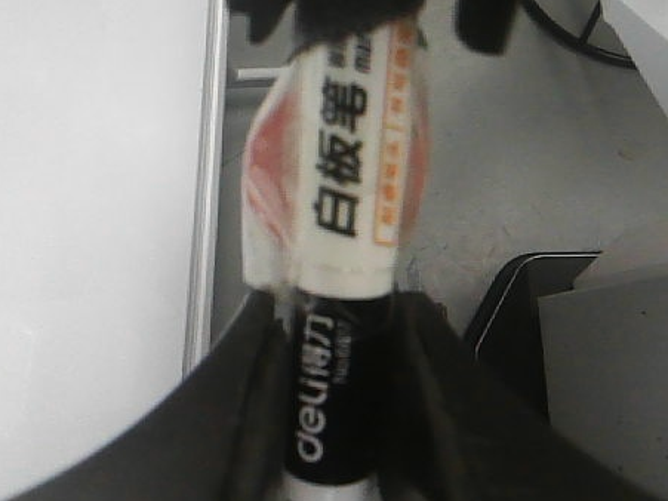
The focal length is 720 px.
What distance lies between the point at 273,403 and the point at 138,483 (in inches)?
1.26

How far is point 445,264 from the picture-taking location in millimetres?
1249

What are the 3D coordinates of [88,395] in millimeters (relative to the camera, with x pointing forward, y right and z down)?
(369, -121, 70)

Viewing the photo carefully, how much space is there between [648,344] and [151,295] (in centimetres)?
42.9

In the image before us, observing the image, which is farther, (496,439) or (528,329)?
(528,329)

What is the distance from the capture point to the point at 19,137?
356mm

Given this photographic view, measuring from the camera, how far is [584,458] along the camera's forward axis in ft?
0.252

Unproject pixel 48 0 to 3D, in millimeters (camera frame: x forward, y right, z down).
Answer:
(379, -152, -133)

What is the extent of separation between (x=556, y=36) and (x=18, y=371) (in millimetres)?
1261

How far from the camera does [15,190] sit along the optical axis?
0.351m

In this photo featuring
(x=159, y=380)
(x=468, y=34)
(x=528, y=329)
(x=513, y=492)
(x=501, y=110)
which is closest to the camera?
(x=513, y=492)

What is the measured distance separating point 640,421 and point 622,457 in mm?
46

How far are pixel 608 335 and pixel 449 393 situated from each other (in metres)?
0.653

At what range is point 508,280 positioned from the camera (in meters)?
0.997

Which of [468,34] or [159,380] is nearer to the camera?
[468,34]

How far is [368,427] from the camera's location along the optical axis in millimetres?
112

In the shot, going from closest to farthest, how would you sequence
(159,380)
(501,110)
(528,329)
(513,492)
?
(513,492)
(159,380)
(528,329)
(501,110)

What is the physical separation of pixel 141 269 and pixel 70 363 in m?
0.066

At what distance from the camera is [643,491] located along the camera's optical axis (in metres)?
0.071

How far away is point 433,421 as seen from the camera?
0.281 feet

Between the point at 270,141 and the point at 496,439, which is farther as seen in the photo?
the point at 270,141

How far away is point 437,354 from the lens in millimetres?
100

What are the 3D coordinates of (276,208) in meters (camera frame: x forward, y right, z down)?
(0.111, -0.009, -0.006)
